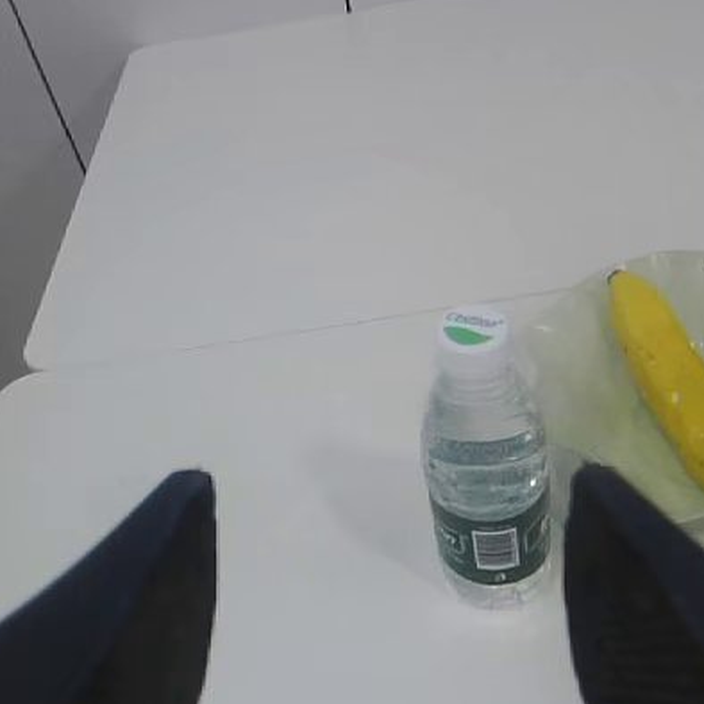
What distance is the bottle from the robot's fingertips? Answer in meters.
0.272 m
